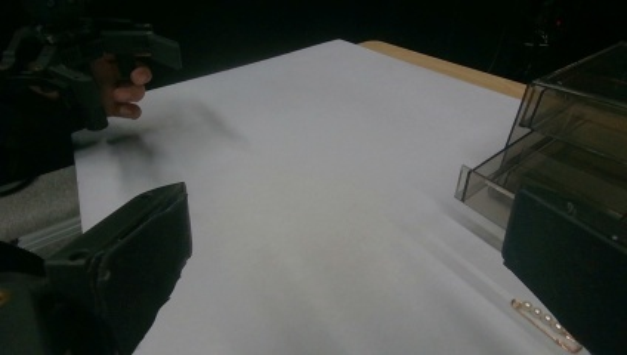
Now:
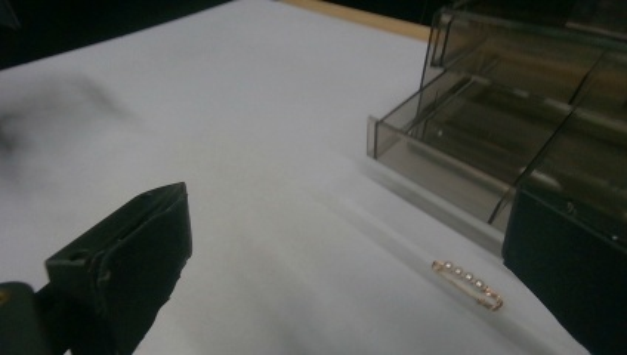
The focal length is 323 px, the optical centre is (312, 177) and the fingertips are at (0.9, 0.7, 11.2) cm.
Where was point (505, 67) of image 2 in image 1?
[587, 129]
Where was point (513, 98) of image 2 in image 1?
[592, 156]
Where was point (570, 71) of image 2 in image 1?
out of view
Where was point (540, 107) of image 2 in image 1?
[616, 166]
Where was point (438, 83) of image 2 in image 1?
[524, 141]
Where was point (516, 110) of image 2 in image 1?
[592, 167]
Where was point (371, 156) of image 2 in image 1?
[459, 198]
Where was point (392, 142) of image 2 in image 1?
[479, 188]
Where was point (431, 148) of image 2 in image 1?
[511, 195]
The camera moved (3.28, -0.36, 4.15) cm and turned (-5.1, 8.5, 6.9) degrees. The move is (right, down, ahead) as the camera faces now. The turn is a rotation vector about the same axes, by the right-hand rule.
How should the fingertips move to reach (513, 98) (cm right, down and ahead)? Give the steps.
Match in image 1: (592, 156)
Lens distortion: small
Corrected for the turn = (592, 156) rotated by (5.1, -8.5, -6.9) degrees = (515, 103)
Shift in y = 103 − 98 = 5 px, too small to triangulate
Depth by eye ≈ 17.9 cm
Right of the camera ≈ 11.3 cm
Down from the camera ≈ -4.4 cm
From the fingertips = (right, down, depth) − fingertips = (11.3, -4.4, 17.9) − (0.9, 0.7, 11.2) = (10.4, -5.1, 6.7) cm
Would closing now pinch that exact spot? no
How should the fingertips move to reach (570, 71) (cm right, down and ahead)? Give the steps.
Match in image 1: out of view, so can't triangulate
Depth by eye ≈ 15.5 cm
Right of the camera = (x − centre x) × depth / focal length = (570 − 312) × 15.5 / 323 = 12.4 cm
Down from the camera = (y − centre y) × depth / focal length = (71 − 177) × 15.5 / 323 = -5.1 cm
From the fingertips = (right, down, depth) − fingertips = (12.4, -5.1, 15.5) − (0.9, 0.7, 11.2) = (11.5, -5.8, 4.3) cm
Would closing now pinch that exact spot? no
